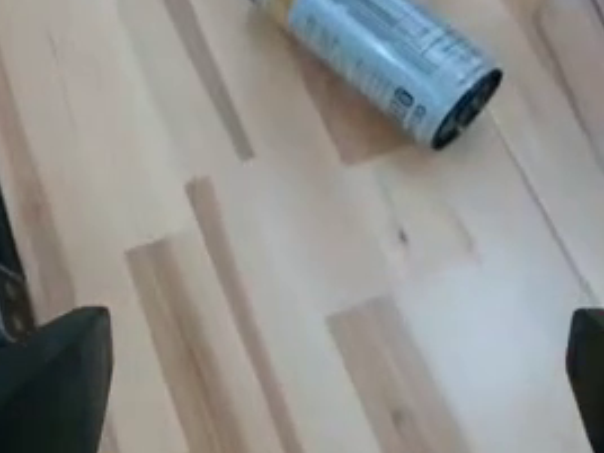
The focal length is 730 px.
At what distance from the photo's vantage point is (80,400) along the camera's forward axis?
92 mm

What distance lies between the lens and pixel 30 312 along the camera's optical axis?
1.242 feet

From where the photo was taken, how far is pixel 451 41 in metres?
0.377

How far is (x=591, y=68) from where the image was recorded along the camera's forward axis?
1.421ft

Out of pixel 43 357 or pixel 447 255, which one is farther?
pixel 447 255

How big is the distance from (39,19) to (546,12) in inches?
12.47

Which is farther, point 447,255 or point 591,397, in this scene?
point 447,255

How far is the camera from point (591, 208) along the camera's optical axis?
15.84 inches

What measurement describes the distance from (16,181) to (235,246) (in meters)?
0.136

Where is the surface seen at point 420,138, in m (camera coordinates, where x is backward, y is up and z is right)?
(-0.390, 0.047, 0.062)

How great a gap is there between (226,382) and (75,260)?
0.109 meters

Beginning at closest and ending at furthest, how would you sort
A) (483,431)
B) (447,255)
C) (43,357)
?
(43,357) < (483,431) < (447,255)

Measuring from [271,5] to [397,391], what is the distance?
0.730ft

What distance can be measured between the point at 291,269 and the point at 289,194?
43 millimetres

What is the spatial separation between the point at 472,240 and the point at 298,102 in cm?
12.8

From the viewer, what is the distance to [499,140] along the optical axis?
0.418 m

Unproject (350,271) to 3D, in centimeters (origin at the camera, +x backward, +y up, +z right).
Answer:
(-39.3, -2.4, 2.6)

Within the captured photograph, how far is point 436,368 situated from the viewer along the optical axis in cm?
37.3

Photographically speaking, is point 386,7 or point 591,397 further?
point 386,7

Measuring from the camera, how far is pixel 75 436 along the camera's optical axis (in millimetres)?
91

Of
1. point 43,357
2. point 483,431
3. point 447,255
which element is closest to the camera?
point 43,357

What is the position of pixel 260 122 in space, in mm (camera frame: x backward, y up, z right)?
(-426, 60, -25)

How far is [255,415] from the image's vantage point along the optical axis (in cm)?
36.6
